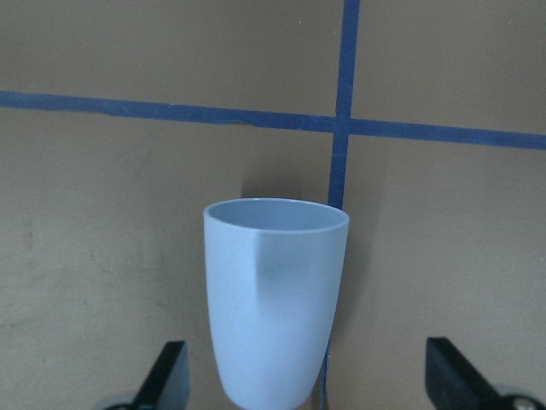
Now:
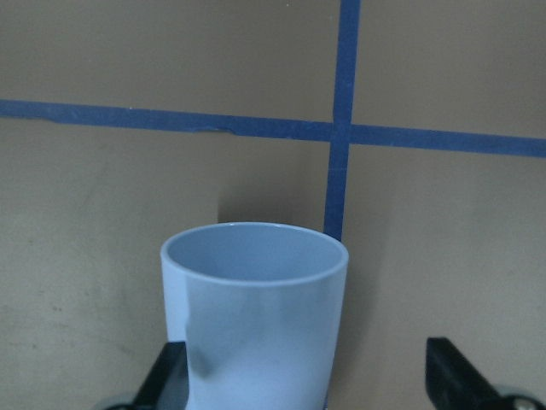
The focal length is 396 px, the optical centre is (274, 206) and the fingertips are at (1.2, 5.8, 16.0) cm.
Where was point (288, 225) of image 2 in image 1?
[300, 201]
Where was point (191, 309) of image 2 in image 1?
[230, 255]
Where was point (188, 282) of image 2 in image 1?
[229, 233]
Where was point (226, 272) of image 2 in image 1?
[257, 226]
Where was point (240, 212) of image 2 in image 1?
[259, 191]
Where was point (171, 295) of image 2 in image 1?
[215, 246]
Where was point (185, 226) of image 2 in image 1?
[217, 200]
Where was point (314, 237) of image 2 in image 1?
[321, 209]
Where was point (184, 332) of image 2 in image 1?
[223, 275]
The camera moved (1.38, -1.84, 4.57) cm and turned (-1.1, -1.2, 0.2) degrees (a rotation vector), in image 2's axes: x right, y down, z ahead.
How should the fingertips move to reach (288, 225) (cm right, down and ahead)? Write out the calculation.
In image 1: (300, 201)
Lens distortion: small
Without the rotation = (300, 201) rotated by (1.1, 1.2, -0.2) degrees = (308, 193)
Disparity in y = 193 - 225 = -32 px
Pixels from centre = 193 - 206 = -13 px
Depth = (focal length * move down - pixels from centre * move ahead) / disparity = (396 * (-1.84) - (-13) * 4.57) / (-32) = (-728.64 - (-59.41)) / (-32) = -669.23 / (-32) = 20.9 cm
Right of the camera = (x - centre x) * depth / focal length = (288 - 274) * 20.9 / 396 = 0.7 cm
Down from the camera = (y - centre y) * depth / focal length = (225 - 206) * 20.9 / 396 = 1.0 cm
From the fingertips = (right, down, depth) - fingertips = (0.7, 1.0, 20.9) - (1.2, 5.8, 16.0) = (-0.5, -4.8, 4.9) cm
Between the fingers? no
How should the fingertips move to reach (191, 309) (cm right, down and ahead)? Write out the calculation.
In image 1: (230, 255)
Lens distortion: small
Without the rotation = (230, 255) rotated by (1.1, 1.2, -0.2) degrees = (239, 247)
Disparity in y = 247 - 309 = -62 px
Pixels from centre = 247 - 206 = 41 px
Depth = (focal length * move down - pixels from centre * move ahead) / disparity = (396 * (-1.84) - 41 * 4.57) / (-62) = (-728.64 - 187.37) / (-62) = -916.01 / (-62) = 14.8 cm
Right of the camera = (x - centre x) * depth / focal length = (191 - 274) * 14.8 / 396 = -3.1 cm
Down from the camera = (y - centre y) * depth / focal length = (309 - 206) * 14.8 / 396 = 3.8 cm
From the fingertips = (right, down, depth) - fingertips = (-3.1, 3.8, 14.8) - (1.2, 5.8, 16.0) = (-4.3, -2.0, -1.2) cm
Between the fingers? no
